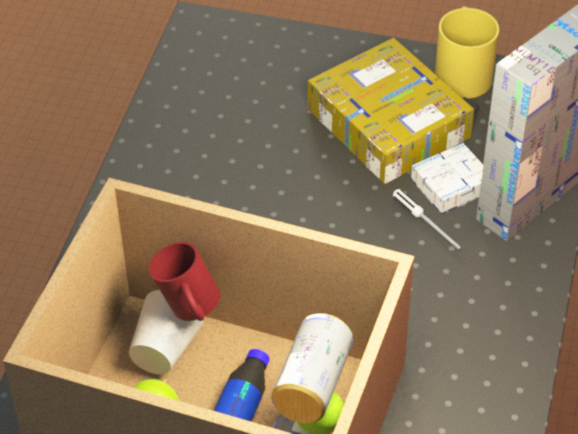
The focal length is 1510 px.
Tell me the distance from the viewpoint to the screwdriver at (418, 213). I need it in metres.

2.14

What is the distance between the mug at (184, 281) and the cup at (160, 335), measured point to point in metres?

0.10

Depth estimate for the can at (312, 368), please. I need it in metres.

1.74

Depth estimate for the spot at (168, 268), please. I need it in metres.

1.92

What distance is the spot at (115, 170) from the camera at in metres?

2.22

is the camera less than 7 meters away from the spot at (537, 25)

Yes

